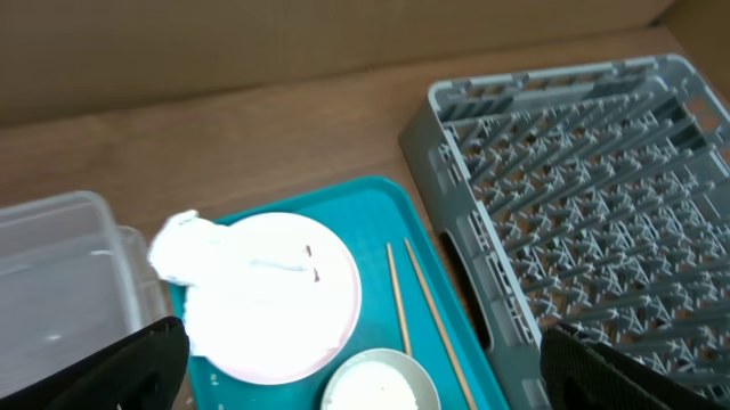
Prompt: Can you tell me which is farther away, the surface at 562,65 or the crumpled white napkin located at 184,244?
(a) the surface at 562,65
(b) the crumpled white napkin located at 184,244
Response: a

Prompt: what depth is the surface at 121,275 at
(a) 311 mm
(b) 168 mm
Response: a

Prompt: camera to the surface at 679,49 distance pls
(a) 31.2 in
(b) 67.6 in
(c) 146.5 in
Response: a

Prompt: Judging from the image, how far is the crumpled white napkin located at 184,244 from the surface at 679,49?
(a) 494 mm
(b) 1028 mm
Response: b

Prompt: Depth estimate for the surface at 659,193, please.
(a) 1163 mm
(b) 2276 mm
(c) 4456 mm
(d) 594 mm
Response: d

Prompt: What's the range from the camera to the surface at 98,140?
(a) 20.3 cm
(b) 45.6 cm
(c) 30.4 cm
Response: b

